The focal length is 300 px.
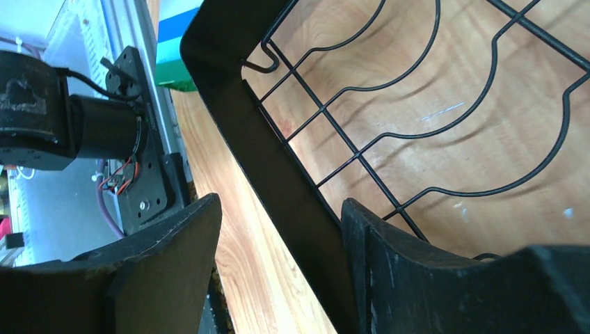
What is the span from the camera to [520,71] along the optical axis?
14.0cm

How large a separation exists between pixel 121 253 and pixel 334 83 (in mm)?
161

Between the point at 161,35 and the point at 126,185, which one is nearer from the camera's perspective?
the point at 161,35

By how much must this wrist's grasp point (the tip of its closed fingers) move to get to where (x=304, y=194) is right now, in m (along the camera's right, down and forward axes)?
(0.014, 0.001, 0.042)

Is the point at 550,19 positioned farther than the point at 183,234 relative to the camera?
Yes

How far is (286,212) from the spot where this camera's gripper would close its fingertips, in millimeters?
22

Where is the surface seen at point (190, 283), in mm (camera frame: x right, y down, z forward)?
(-36, 41, 104)

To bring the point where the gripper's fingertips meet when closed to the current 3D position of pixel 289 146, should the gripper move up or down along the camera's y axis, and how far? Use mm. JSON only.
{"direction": "up", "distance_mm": 31}

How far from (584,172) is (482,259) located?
5.6 cm

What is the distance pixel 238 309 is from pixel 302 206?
12.5 centimetres

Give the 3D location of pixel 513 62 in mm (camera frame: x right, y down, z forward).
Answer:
(106, -49, 142)

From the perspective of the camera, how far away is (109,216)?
362 mm

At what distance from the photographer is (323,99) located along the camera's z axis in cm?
20.3

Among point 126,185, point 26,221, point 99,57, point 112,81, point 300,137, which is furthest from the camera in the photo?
point 26,221

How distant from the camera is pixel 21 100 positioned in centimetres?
22.3

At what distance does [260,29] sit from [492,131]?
147mm

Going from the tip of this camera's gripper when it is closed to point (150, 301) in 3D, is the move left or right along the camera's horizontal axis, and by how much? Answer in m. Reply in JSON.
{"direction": "left", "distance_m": 0.031}

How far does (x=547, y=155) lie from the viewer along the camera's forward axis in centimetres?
13.4

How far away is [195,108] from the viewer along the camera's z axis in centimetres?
28.4

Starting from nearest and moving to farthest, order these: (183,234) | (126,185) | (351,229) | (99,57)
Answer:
(183,234) < (351,229) < (126,185) < (99,57)

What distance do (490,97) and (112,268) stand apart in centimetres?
17.0

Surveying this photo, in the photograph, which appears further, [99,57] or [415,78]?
[99,57]

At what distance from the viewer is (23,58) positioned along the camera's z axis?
0.763ft

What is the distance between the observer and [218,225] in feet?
0.467

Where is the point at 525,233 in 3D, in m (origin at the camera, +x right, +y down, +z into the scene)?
(0.109, 0.032, 0.138)

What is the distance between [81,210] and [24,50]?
333 mm

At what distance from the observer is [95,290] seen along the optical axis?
0.182 feet
